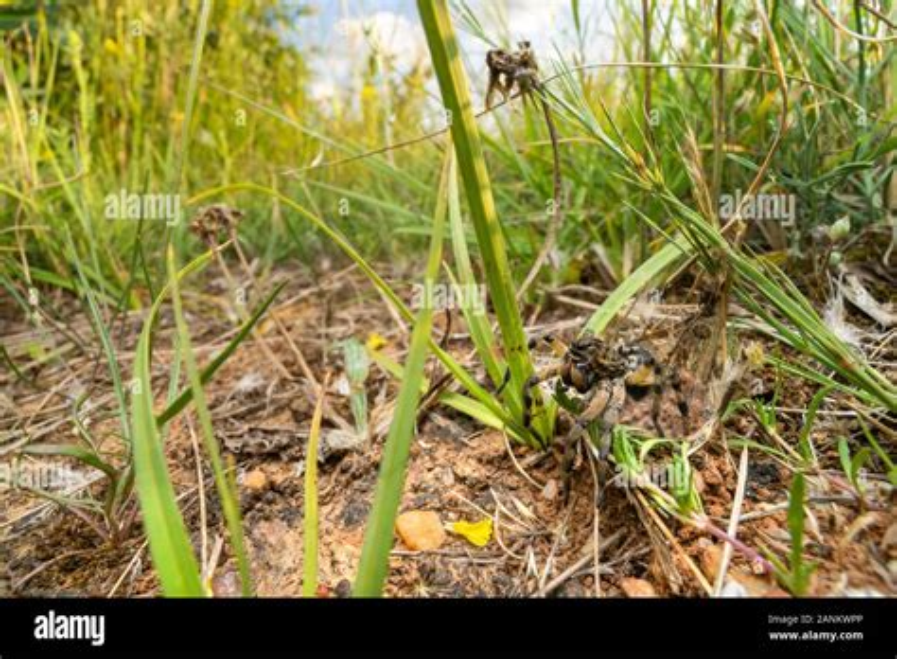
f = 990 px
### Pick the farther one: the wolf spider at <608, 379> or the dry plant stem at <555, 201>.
the dry plant stem

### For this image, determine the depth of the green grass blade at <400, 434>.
That's 26.1 centimeters.

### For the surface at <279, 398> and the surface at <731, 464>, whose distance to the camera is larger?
I'd go with the surface at <279, 398>.

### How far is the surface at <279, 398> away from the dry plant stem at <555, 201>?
It's about 15.0 centimeters.

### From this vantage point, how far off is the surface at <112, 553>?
That's 33.4 centimeters.

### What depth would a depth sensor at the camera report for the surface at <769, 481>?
It's about 32.3 centimeters away.

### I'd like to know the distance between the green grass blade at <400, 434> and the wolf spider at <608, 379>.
Approximately 8.1 centimeters.

